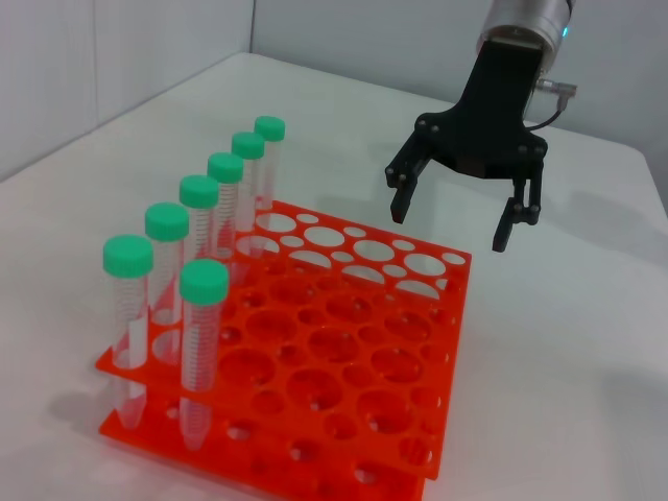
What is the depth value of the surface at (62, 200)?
around 0.517 metres

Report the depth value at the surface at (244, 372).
around 0.331 metres

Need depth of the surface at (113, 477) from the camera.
around 0.315 metres

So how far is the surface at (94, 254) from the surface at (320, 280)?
around 0.176 metres

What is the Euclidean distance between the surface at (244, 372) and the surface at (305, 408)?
around 0.042 metres

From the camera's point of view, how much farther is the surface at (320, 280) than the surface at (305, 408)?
around 0.099 metres

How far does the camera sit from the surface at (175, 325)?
around 0.327 metres

